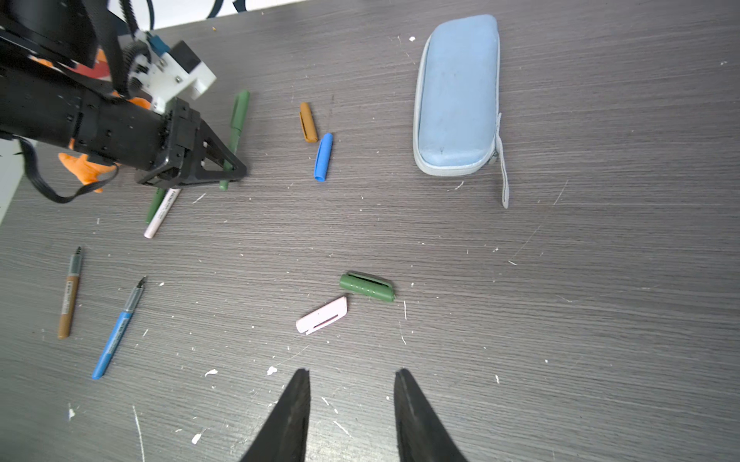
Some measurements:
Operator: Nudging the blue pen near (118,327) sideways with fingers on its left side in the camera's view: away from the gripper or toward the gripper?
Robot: Toward the gripper.
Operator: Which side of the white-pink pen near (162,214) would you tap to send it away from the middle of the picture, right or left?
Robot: Right.
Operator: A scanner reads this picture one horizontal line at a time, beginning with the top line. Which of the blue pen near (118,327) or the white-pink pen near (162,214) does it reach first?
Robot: The white-pink pen.
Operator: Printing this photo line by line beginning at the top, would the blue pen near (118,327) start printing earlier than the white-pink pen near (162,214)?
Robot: No.
